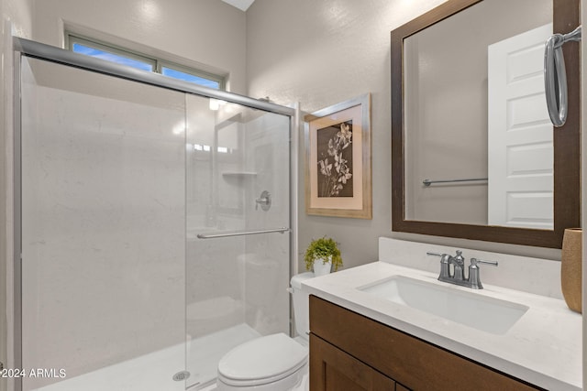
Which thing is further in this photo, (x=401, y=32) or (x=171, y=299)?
(x=171, y=299)

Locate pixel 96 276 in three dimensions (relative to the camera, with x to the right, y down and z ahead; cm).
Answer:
(-129, 53, 187)

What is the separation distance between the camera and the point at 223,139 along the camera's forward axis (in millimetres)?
1831

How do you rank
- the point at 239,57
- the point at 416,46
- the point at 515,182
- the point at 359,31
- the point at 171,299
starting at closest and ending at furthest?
the point at 515,182, the point at 416,46, the point at 359,31, the point at 171,299, the point at 239,57

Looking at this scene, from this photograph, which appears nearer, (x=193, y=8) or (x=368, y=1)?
(x=368, y=1)

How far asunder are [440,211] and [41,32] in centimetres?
241

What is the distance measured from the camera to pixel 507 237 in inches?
40.5

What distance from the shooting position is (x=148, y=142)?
205cm

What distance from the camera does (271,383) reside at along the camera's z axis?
1.23m

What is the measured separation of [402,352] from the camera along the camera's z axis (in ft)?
2.43

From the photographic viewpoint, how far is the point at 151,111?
206 centimetres

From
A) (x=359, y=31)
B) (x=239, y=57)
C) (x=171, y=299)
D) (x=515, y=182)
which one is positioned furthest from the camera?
(x=239, y=57)

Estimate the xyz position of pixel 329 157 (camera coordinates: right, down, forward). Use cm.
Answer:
(22, -24, 177)

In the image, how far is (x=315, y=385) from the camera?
98cm

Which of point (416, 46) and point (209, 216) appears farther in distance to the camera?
point (209, 216)

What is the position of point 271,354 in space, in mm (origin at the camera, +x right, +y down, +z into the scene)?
(-104, 773, 1381)

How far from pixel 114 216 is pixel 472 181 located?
2093 millimetres

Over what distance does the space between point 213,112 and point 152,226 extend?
955 millimetres

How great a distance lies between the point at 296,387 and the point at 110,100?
2047mm

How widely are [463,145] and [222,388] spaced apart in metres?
1.45

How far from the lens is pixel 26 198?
4.66 ft

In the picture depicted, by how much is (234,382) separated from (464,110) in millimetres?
1480

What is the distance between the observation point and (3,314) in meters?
1.13
